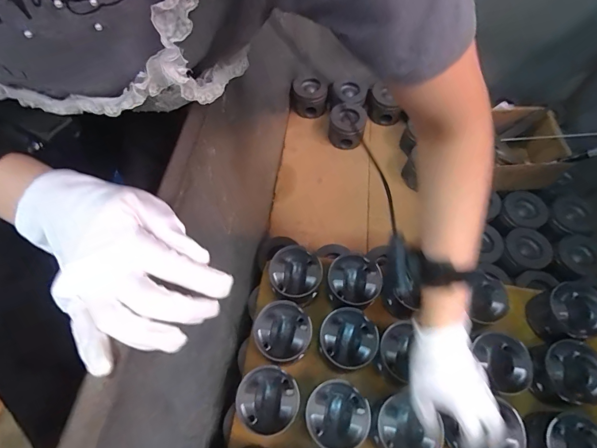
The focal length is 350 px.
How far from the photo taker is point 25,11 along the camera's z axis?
0.661 ft

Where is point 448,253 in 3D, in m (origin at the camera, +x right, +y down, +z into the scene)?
(0.155, 0.031, 0.359)

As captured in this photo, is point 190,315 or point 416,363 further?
point 416,363

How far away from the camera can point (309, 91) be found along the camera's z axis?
2.934 ft

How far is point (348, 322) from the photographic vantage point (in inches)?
22.70

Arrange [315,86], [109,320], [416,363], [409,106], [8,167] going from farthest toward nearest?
1. [315,86]
2. [416,363]
3. [409,106]
4. [8,167]
5. [109,320]

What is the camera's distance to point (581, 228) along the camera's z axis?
72.9 centimetres

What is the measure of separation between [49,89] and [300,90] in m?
0.680

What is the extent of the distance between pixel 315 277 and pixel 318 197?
0.951ft

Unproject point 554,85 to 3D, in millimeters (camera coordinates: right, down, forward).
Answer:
(736, -398, 998)

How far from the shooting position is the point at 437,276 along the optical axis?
371mm

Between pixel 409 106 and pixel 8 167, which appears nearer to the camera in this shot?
pixel 8 167

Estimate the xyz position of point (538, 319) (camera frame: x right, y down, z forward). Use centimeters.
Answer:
(40.7, 16.2, 59.1)

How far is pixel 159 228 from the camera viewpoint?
25.9cm

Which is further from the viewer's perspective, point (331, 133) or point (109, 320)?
point (331, 133)

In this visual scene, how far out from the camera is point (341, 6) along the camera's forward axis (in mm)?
211

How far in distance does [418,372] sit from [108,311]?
329mm

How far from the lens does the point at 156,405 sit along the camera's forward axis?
301 millimetres

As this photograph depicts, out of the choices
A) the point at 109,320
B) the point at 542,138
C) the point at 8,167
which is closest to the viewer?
the point at 109,320

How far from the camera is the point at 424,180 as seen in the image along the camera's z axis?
374mm

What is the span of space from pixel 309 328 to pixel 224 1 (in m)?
0.448

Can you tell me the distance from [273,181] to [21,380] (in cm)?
57.5

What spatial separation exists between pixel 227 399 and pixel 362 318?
0.260m
